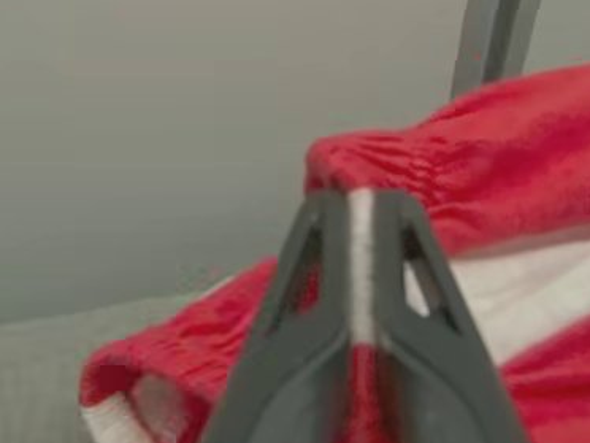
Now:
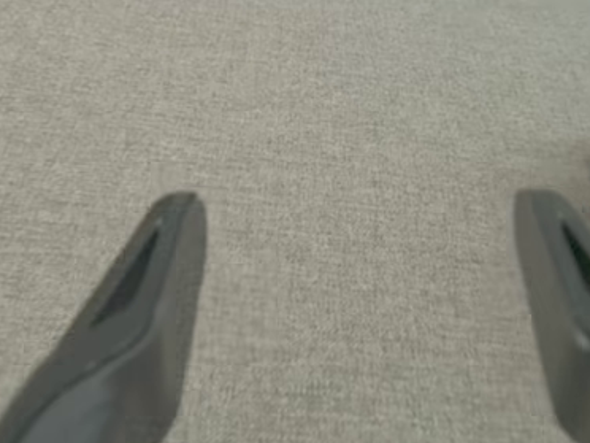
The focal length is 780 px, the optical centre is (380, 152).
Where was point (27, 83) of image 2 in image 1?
out of view
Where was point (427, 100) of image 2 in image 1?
out of view
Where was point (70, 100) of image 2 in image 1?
out of view
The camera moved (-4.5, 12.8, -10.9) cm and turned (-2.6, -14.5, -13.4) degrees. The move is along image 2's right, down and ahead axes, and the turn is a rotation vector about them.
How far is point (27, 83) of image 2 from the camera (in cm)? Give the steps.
Same point in image 1: out of view, so can't triangulate
Depth by eye ≈ 24.0 cm
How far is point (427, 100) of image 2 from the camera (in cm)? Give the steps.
Same point in image 1: out of view, so can't triangulate
Depth by eye ≈ 27.0 cm
